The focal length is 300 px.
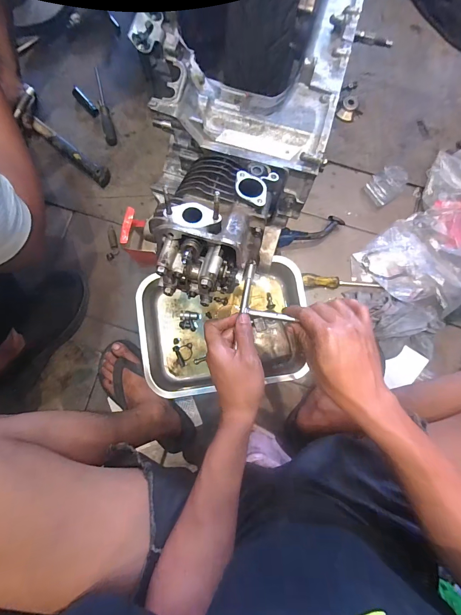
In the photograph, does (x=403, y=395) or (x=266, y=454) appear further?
(x=266, y=454)

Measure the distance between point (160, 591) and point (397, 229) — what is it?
776mm

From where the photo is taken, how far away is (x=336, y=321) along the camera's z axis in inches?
12.76

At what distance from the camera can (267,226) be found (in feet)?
1.566

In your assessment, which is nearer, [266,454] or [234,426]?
[234,426]

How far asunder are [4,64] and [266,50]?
0.639 m

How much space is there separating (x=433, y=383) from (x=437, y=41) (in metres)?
0.923

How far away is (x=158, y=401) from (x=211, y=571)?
1.036ft

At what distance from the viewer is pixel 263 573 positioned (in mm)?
282

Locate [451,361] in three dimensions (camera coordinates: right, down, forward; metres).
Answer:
(0.509, 0.125, 0.695)

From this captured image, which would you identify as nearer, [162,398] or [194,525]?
[194,525]

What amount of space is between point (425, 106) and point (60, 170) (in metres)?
0.933

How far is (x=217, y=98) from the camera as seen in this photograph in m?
0.388

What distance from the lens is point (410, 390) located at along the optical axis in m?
0.436

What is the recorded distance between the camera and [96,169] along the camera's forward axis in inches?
28.08

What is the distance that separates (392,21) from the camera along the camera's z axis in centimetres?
81.2

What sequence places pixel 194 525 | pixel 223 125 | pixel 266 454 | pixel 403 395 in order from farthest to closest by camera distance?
pixel 266 454, pixel 403 395, pixel 223 125, pixel 194 525

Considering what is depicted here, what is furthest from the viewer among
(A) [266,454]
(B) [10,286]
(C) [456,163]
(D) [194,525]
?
(C) [456,163]

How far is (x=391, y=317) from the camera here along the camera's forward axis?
63.5 centimetres

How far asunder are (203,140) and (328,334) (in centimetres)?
27.4

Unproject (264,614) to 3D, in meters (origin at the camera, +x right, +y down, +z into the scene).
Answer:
(0.027, 0.242, 0.237)

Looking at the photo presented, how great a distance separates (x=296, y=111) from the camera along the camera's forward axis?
1.220 ft

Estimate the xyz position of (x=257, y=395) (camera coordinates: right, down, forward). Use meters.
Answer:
(0.032, 0.101, 0.348)
